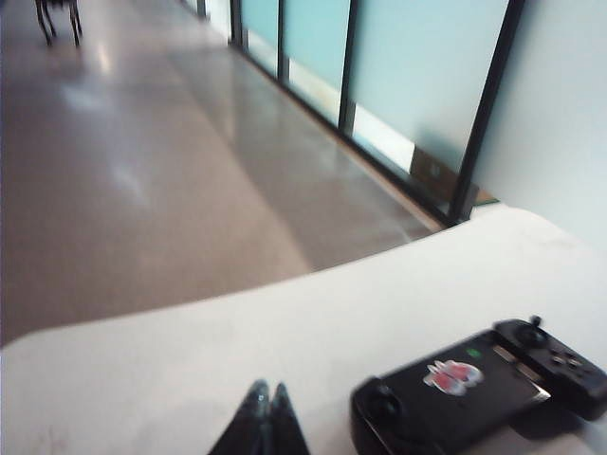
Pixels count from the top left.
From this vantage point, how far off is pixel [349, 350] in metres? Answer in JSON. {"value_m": 0.42}
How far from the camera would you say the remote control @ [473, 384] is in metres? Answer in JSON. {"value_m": 0.36}
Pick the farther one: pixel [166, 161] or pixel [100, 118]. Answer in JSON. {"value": "pixel [100, 118]"}
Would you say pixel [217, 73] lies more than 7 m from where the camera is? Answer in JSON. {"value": false}
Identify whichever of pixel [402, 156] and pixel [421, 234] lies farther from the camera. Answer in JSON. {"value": "pixel [402, 156]"}
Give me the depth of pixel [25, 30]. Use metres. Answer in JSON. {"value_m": 3.88}
